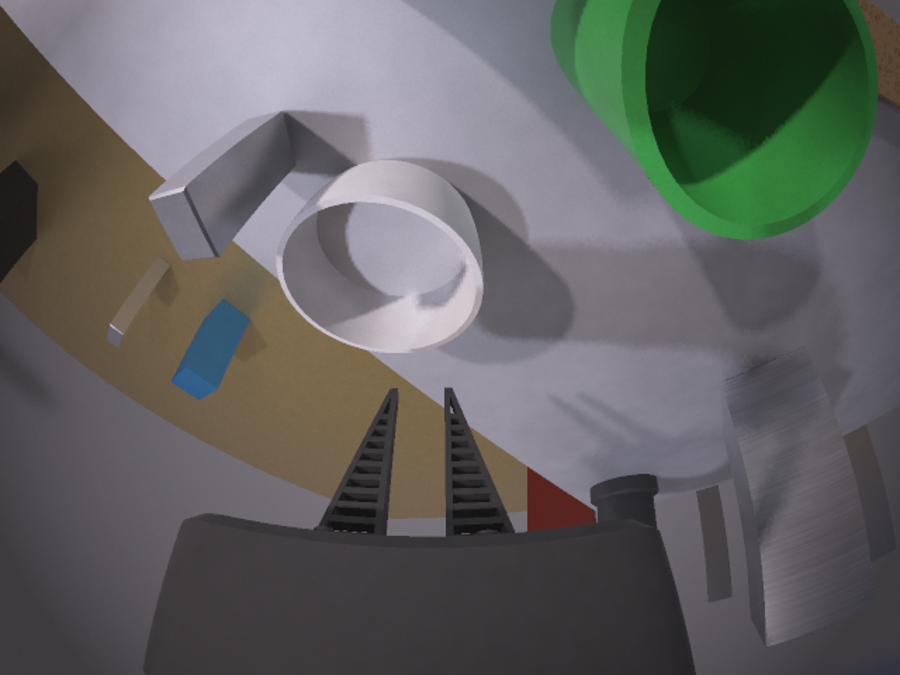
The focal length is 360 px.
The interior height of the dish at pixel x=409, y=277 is 28 millimetres.
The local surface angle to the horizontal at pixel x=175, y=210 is 0 deg.
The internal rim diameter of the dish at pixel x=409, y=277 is 67 millimetres.
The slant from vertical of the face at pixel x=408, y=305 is 9 deg.
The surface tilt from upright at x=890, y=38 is 90 deg.
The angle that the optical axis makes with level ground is 39 deg.
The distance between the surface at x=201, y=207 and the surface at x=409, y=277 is 93 millimetres.
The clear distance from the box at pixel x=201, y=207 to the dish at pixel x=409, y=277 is 11 millimetres.
